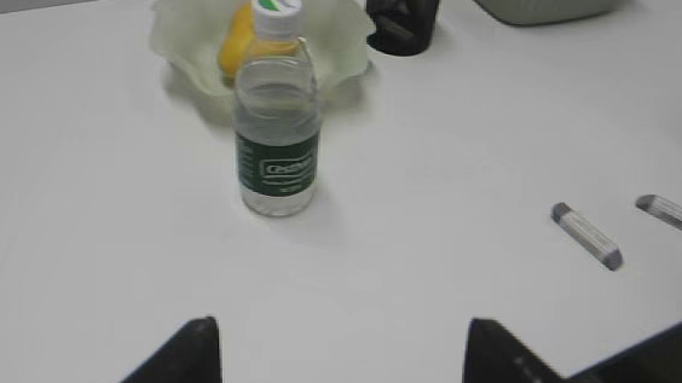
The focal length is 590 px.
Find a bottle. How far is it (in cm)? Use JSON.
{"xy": [277, 120], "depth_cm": 39.4}
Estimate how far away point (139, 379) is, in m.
0.092
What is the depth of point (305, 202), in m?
0.465
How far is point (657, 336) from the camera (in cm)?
41.9
